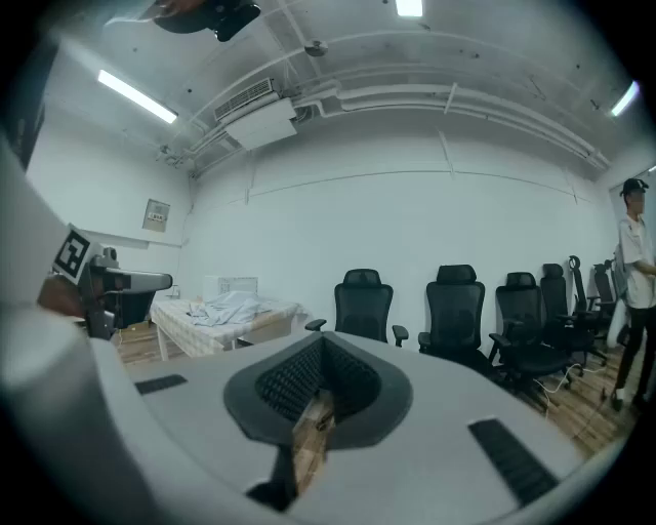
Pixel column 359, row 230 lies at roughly 149 cm from the camera.
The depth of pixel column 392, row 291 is 125 cm.
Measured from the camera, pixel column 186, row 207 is 242 cm away.
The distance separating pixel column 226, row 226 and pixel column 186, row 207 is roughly 146 cm.
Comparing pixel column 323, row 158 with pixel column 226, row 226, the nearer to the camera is pixel column 323, row 158.
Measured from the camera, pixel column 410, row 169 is 138 cm away.
